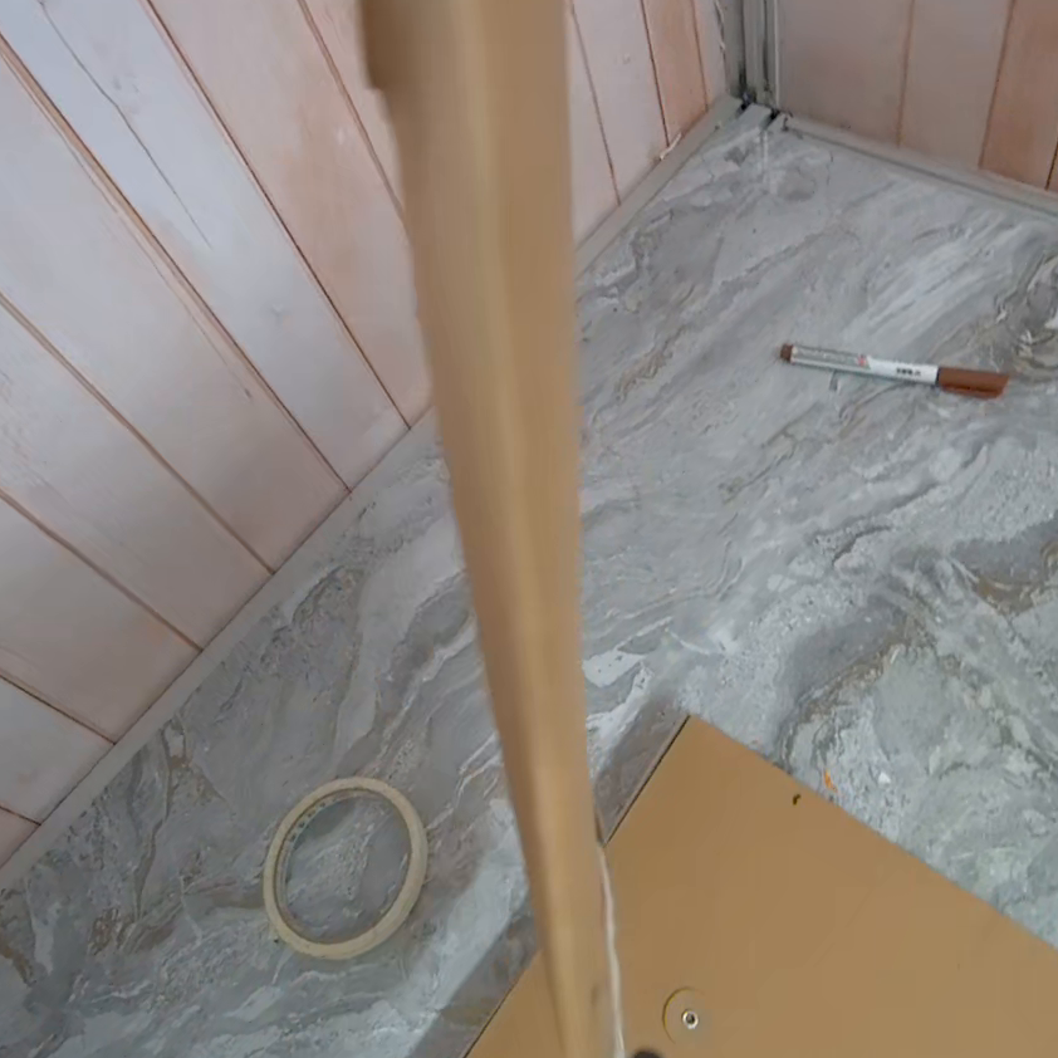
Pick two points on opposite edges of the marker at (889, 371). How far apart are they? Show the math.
Physical span ≈ 13.8 cm
Edge pixels: (780, 356), (1004, 387)
Span in the image = sqrt((1004 - 780)^2 + (387 - 356)^2) = 226 px
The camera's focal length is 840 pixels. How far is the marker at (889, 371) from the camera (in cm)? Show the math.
Distance = focal length * physical span / span in the image = 840 * 13.8 / 226 = 51.3 cm
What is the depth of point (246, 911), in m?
0.464
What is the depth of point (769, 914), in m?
0.406
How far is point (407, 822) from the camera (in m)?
0.461
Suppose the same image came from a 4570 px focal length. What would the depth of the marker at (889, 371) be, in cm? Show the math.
Distance = focal length * physical span / span in the image = 4570 * 13.8 / 226 = 279.1 cm
